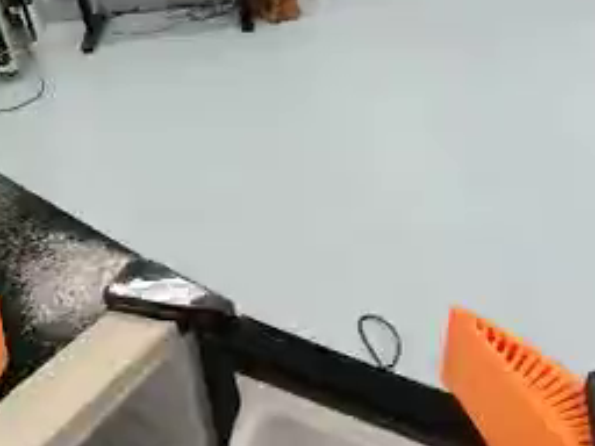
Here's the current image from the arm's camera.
Which has the lower depth value, the point at 126,56 or the point at 212,159?
[1] the point at 126,56
[2] the point at 212,159
2
Could you estimate how far the point at 421,56 is from the camera?
[1] 1.3 meters
[2] 2.6 meters
2
Quick one: depth of the point at 89,189?
[1] 5.1 meters
[2] 1.2 meters
[3] 3.1 meters
[4] 1.9 meters
4
Need depth of the point at 112,191 from the camera.
[1] 1.9 meters
[2] 4.2 meters
1
Would you say the point at 356,423 sits under 0.21 meters away from the camera?
[1] No
[2] Yes
1
the camera and the point at 375,226 less than 0.8 meters apart?
[1] Yes
[2] No
2
